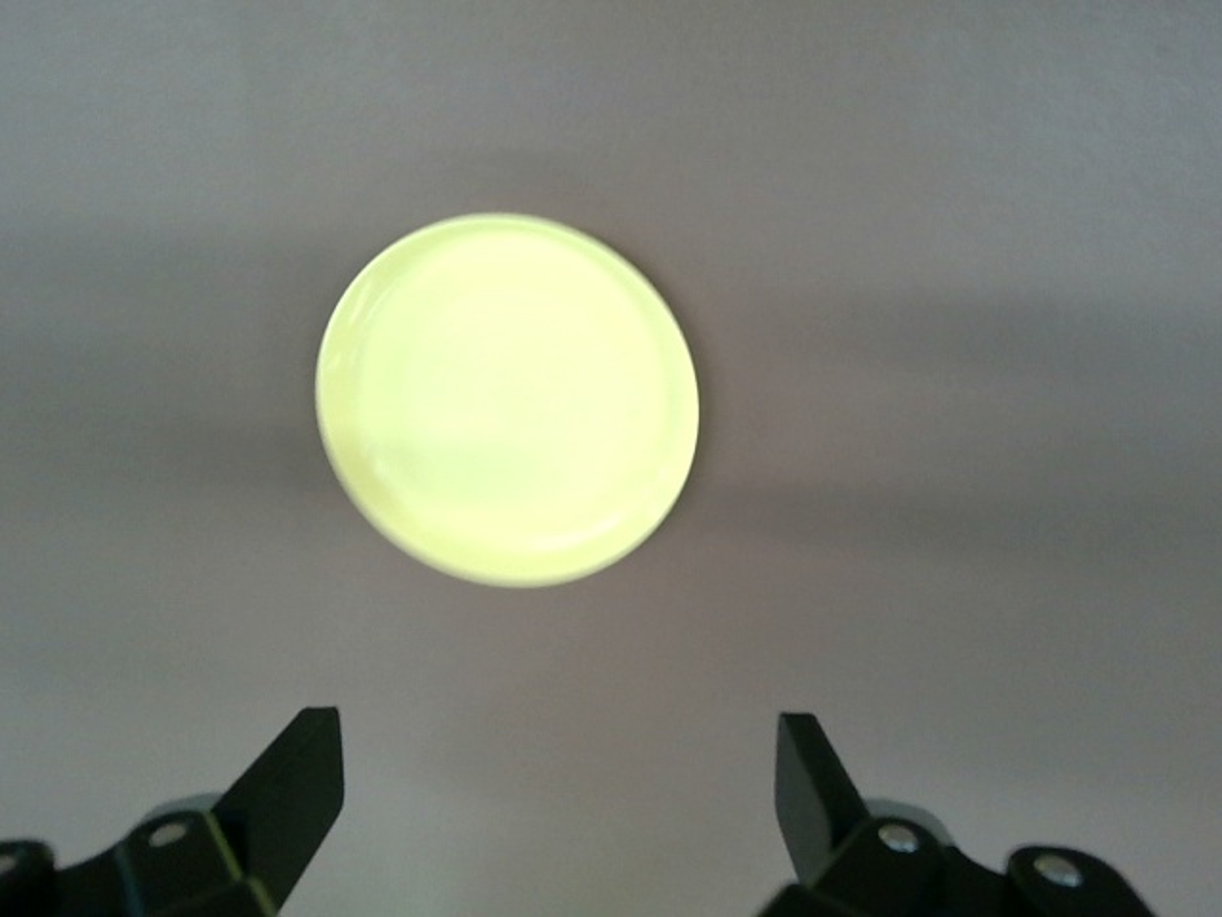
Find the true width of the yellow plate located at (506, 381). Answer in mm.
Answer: Close to 186 millimeters.
